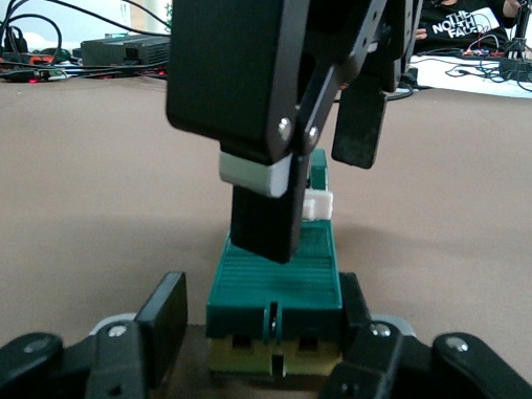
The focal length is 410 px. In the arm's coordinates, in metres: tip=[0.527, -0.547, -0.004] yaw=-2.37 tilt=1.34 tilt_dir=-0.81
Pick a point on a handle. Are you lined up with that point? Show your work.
Handle: pixel (318, 204)
Where the gripper would land if lowered straight down: (267, 311)
Offset right in the picture ≈ 0.019 m
Offset up in the picture ≈ 0.005 m
Picture right, in the arm's axes = (cos(yaw), sin(yaw)) = (cos(-2.37), sin(-2.37)) = (-0.717, -0.697)
Picture up, in the arm's axes = (-sin(yaw), cos(yaw)) = (0.697, -0.717)
Move = offset right · picture right + offset up · picture up = 0.019 · (-0.717, -0.697) + 0.005 · (0.697, -0.717) = (-0.010, -0.017) m
Target = tip + move = (0.527, -0.547) + (-0.010, -0.017) = (0.517, -0.564) m
Length of the move = √((-0.010)² + (-0.017)²) = 0.01972 m
Lined up (within 0.02 m)? 0.01972 < 0.02, so yes
